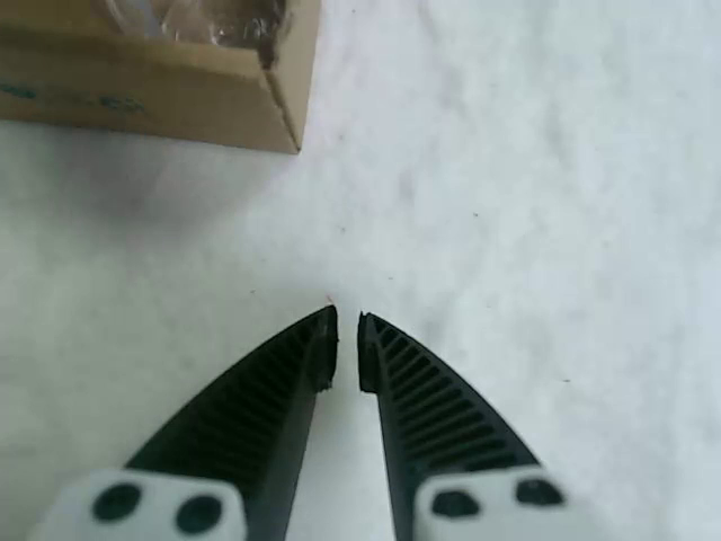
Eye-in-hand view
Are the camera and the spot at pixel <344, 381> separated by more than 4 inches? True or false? true
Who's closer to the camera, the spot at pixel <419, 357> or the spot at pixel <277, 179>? the spot at pixel <419, 357>
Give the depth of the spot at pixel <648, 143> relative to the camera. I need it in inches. 5.8 inches
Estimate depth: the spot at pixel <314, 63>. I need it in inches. 5.9 inches
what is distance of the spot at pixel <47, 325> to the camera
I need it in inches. 5.7 inches
